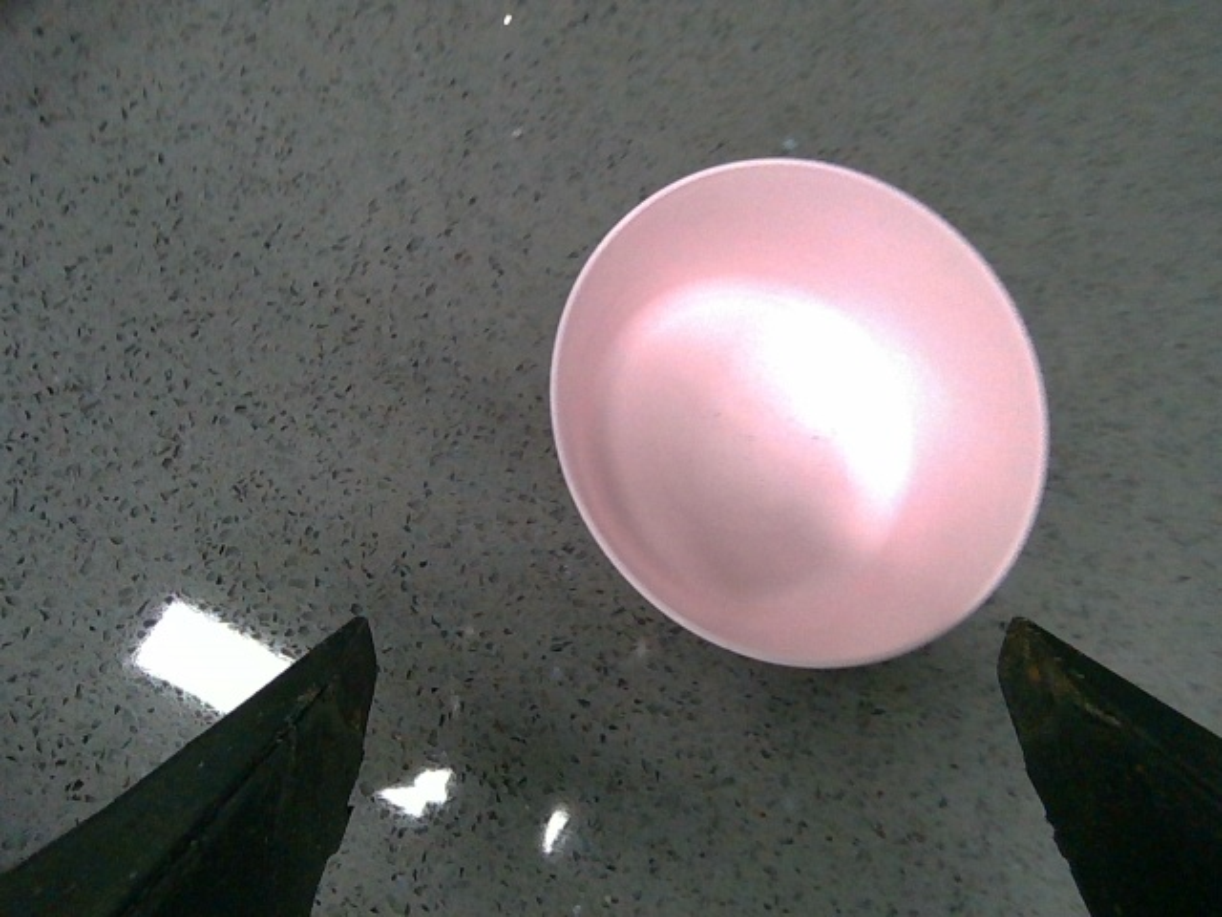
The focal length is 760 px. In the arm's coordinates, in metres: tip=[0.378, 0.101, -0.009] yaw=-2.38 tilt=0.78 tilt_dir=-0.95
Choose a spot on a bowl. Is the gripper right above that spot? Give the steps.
Bowl: pixel (799, 415)
Where the gripper would land: (584, 648)
Gap right in the picture ≈ 0.059 m
Gap up in the picture ≈ 0.066 m
Picture right, in the arm's axes = (cos(yaw), sin(yaw)) = (cos(-2.38), sin(-2.38)) = (-0.724, -0.690)
Picture up, in the arm's axes = (-sin(yaw), cos(yaw)) = (0.690, -0.724)
Move = gap right · picture right + gap up · picture up = 0.059 · (-0.724, -0.690) + 0.066 · (0.690, -0.724) = (0.003, -0.088) m
Goal = tip + move = (0.378, 0.101) + (0.003, -0.088) = (0.381, 0.013) m
Distance to move = √(0.003² + (-0.088)²) = 0.088 m
Lined up (within 0.02 m)? 0.088 ≥ 0.02, so no
